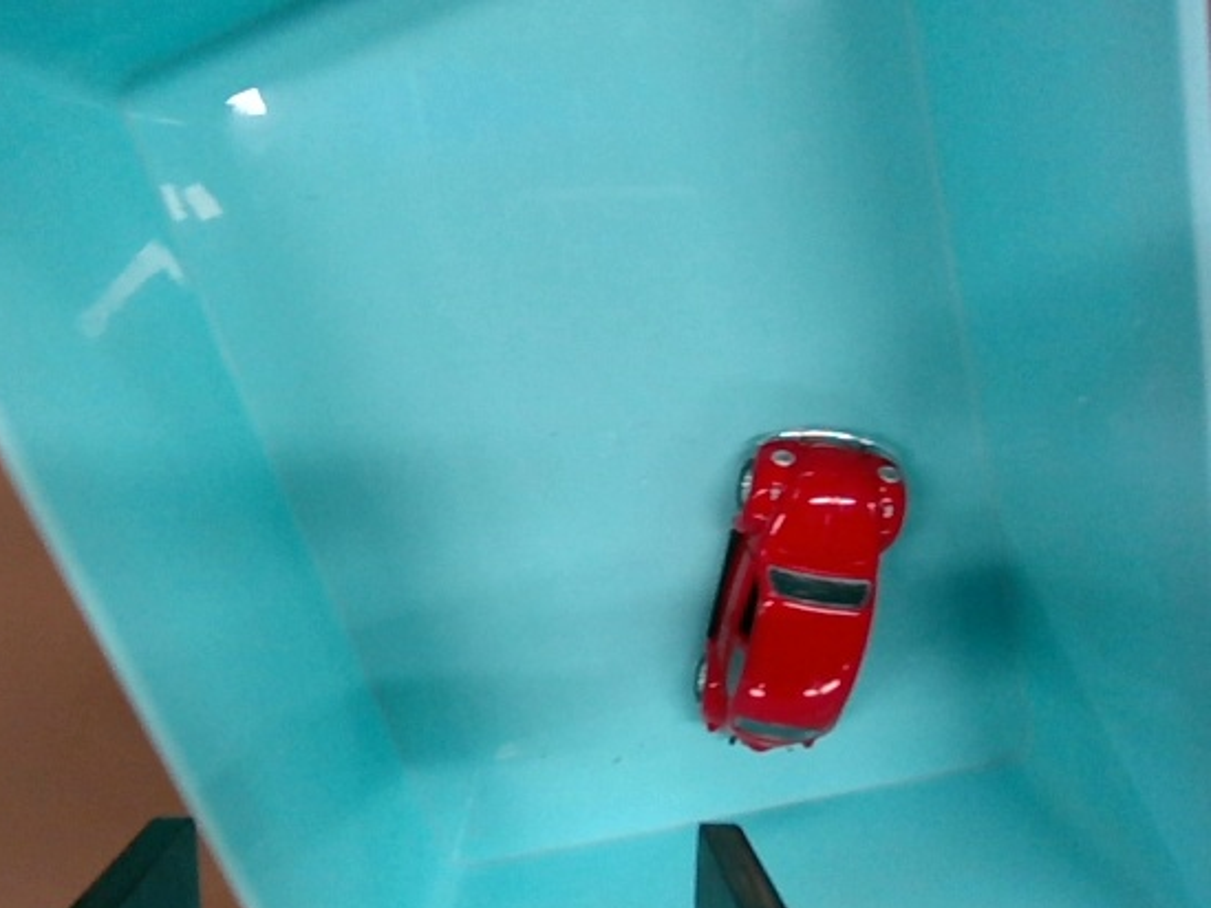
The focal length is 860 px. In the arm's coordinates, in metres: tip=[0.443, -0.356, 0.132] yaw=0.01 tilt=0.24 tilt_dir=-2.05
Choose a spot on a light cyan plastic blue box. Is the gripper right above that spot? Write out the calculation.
Light cyan plastic blue box: at (369, 329)
Spot straight below the gripper: (521, 579)
Gap right in the picture ≈ -0.047 m
Gap up in the picture ≈ 0.083 m
Picture right, in the arm's axes = (cos(yaw), sin(yaw)) = (cos(0.01), sin(0.01)) = (1.000, 0.010)
Picture up, in the arm's axes = (-sin(yaw), cos(yaw)) = (-0.010, 1.000)
Move = gap right * picture right + gap up * picture up = -0.047 * (1.000, 0.010) + 0.083 * (-0.010, 1.000) = (-0.048, 0.083) m
Target = tip + move = (0.443, -0.356) + (-0.048, 0.083) = (0.395, -0.273) m
Distance to move = sqrt((-0.048)^2 + 0.083^2) = 0.096 m
Lined up (within 0.02 m)? 0.096 >= 0.02, so no
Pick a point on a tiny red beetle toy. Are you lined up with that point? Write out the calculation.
Tiny red beetle toy: at (821, 496)
Spot straight below the gripper: (521, 579)
Gap right in the picture ≈ 0.090 m
Gap up in the picture ≈ 0.038 m
Picture right, in the arm's axes = (cos(yaw), sin(yaw)) = (cos(0.01), sin(0.01)) = (1.000, 0.010)
Picture up, in the arm's axes = (-sin(yaw), cos(yaw)) = (-0.010, 1.000)
Move = gap right * picture right + gap up * picture up = 0.090 * (1.000, 0.010) + 0.038 * (-0.010, 1.000) = (0.090, 0.039) m
Target = tip + move = (0.443, -0.356) + (0.090, 0.039) = (0.533, -0.317) m
Distance to move = sqrt(0.090^2 + 0.039^2) = 0.098 m
Lined up (within 0.02 m)? 0.098 >= 0.02, so no
